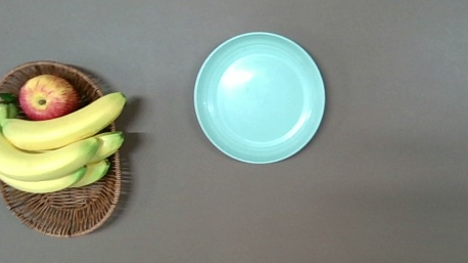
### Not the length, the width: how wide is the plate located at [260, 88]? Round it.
Somewhere near 20 cm.

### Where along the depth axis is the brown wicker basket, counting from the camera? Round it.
It's roughly 66 cm from the lens.

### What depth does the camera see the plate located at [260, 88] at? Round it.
I'd say 62 cm.

